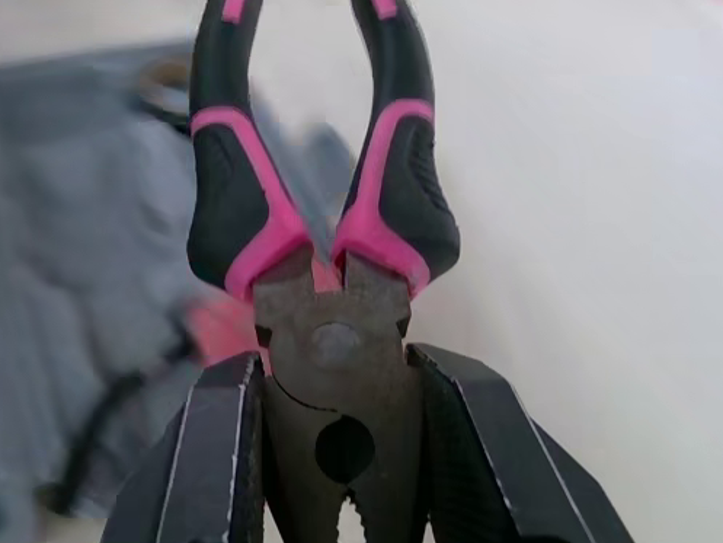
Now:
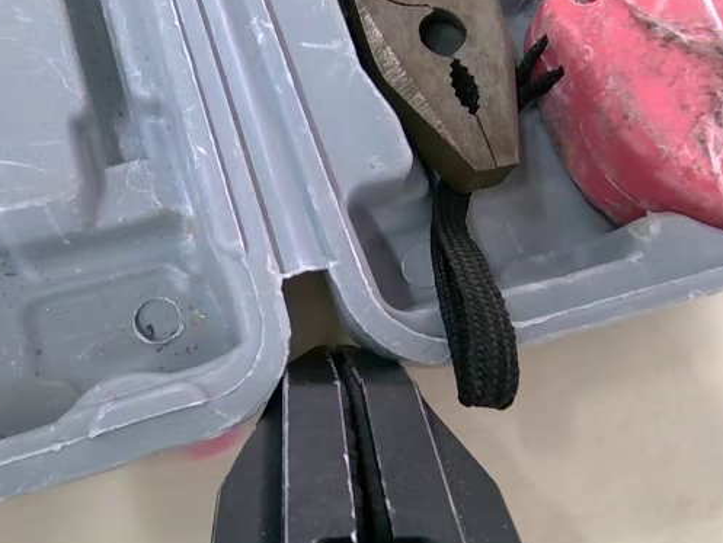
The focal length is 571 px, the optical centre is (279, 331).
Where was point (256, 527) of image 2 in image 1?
on the gripper
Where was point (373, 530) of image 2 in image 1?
on the gripper
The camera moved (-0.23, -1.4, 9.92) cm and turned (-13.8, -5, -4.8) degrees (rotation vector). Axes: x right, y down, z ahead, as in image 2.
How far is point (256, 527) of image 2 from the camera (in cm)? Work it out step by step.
Match in image 1: it moves with the camera, so can't triangulate
Estimated depth ≈ 5.9 cm
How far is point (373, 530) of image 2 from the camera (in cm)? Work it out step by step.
Match in image 1: it moves with the camera, so can't triangulate
Estimated depth ≈ 6.1 cm
